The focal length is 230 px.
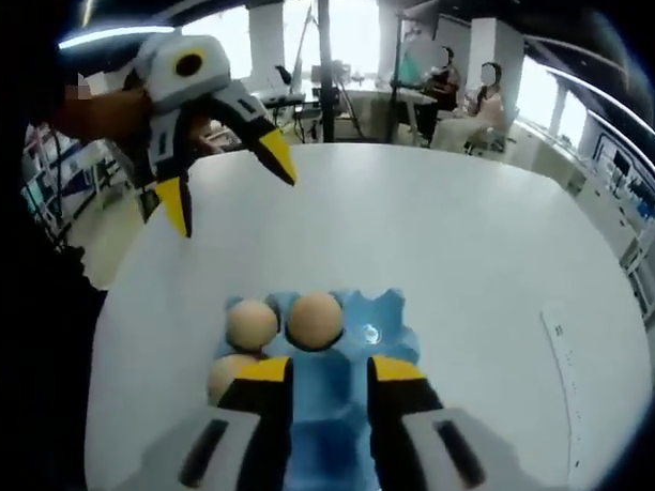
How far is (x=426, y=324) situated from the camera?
179mm

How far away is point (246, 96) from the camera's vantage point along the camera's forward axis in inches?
6.61

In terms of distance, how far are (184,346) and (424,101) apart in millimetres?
2026

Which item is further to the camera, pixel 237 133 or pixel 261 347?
pixel 237 133

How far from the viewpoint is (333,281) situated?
0.703 feet

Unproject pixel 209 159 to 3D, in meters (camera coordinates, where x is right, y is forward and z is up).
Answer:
(-0.281, 0.455, 0.206)

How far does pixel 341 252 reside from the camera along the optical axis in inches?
9.51

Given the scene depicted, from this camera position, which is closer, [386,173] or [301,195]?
[301,195]

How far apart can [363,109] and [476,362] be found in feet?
8.453

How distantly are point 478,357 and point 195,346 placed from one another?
0.838 feet

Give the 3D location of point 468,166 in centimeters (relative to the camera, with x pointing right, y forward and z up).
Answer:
(33.1, 43.4, 19.1)

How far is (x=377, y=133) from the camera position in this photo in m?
2.125

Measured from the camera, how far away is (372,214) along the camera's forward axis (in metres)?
0.289

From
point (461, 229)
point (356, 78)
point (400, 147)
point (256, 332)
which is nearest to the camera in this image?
point (256, 332)

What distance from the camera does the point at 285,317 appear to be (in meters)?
0.157

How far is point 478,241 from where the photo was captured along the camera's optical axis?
0.255 meters

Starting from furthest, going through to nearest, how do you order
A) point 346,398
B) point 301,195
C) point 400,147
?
point 400,147
point 301,195
point 346,398

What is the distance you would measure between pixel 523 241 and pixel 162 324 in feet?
1.626

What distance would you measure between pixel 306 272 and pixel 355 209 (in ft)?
0.397

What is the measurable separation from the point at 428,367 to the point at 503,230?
26.0 cm

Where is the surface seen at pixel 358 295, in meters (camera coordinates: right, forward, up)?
(0.024, 0.172, -0.039)

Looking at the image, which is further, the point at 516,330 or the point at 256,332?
the point at 516,330

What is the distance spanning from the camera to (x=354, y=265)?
0.228 m
